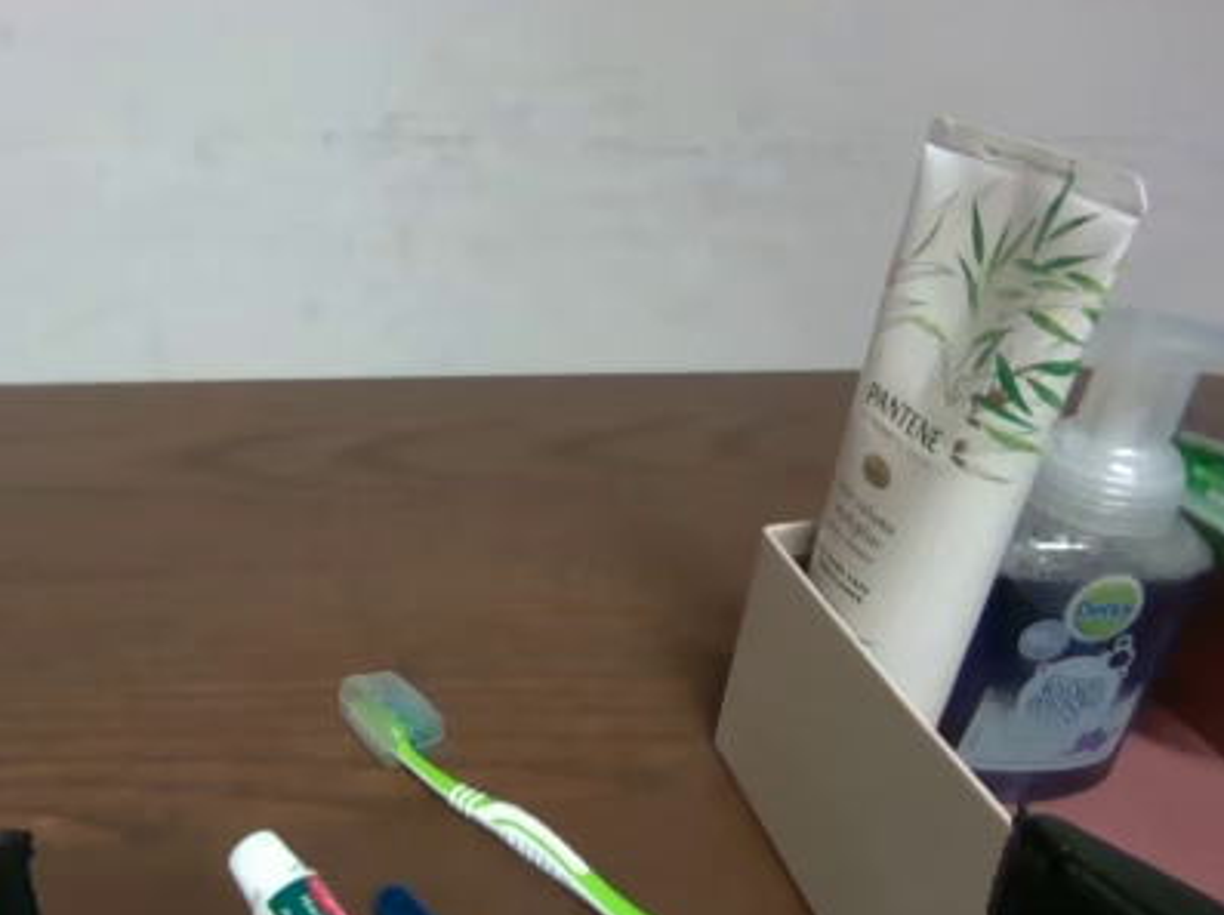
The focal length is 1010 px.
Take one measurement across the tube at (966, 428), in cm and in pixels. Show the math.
Actual span ≈ 5.1 cm
Edges: (855, 395), (1041, 451)
Span in the image = √((1041 − 855)² + (451 − 395)²) = 194 px
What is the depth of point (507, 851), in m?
0.311
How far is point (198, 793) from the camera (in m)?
0.324
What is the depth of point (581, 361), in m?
0.641
